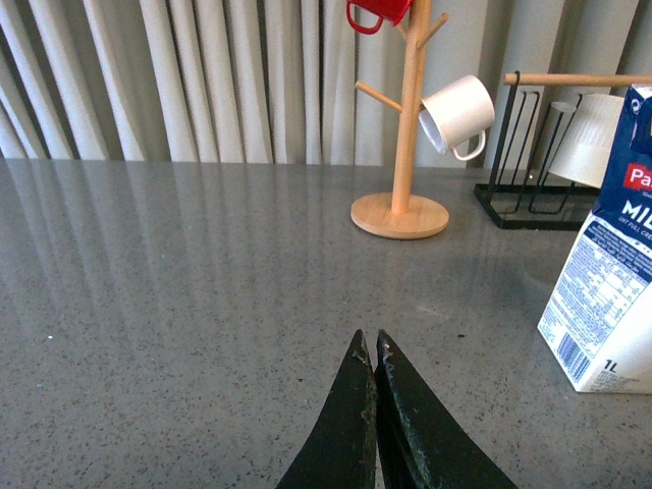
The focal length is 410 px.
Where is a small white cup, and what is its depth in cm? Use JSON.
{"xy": [456, 115], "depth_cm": 45.1}
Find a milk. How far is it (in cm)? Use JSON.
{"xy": [611, 275], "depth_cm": 26.7}
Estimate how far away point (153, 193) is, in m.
0.62
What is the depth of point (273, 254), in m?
0.46
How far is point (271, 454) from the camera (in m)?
0.24
